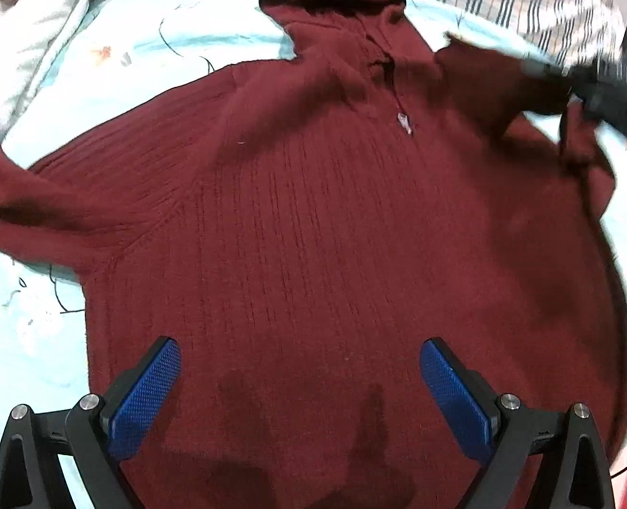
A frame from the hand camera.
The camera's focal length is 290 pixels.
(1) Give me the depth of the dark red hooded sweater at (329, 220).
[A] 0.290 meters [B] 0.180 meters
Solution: B
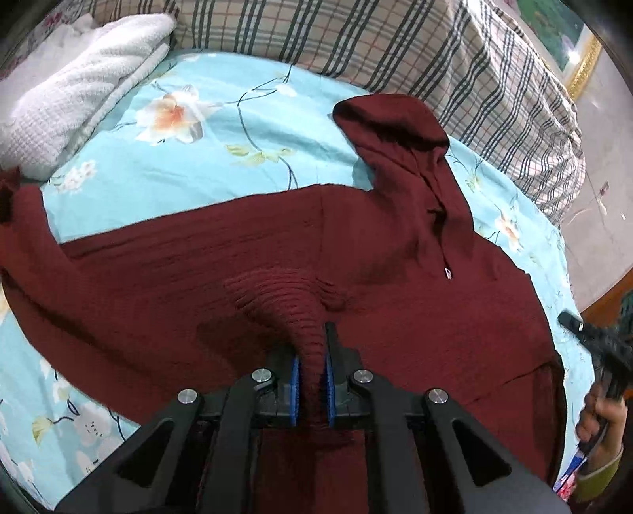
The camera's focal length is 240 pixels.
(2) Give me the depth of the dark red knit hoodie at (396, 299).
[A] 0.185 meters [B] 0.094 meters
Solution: A
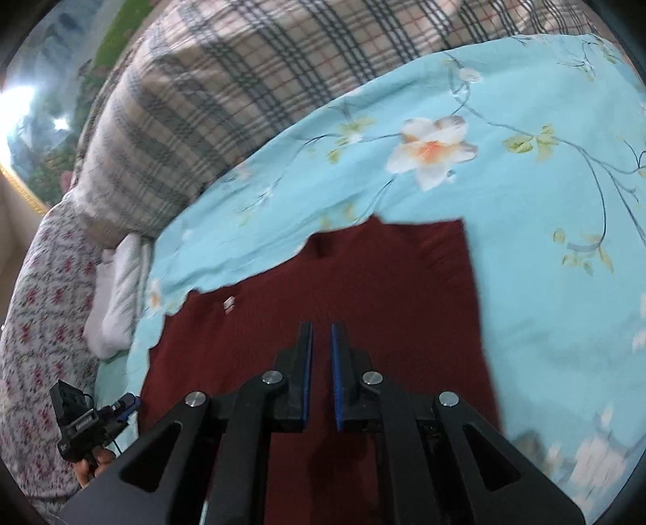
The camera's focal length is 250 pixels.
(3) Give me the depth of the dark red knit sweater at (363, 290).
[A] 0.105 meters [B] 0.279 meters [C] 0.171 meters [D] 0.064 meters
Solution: C
